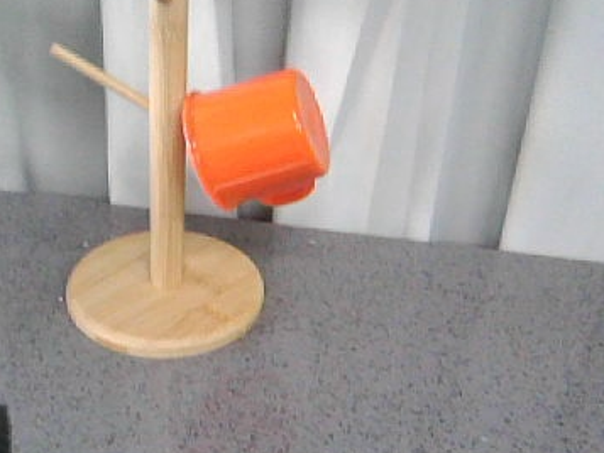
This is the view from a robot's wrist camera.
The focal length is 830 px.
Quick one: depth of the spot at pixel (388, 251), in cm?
~65.0 cm.
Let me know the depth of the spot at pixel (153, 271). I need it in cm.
~56.3 cm.
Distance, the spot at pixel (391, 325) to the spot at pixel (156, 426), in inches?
~7.2 in.
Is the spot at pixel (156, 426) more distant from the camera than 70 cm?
No.
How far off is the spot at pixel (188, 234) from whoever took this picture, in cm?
~62.4 cm.
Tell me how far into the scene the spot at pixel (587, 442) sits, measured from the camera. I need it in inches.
~19.4 in.
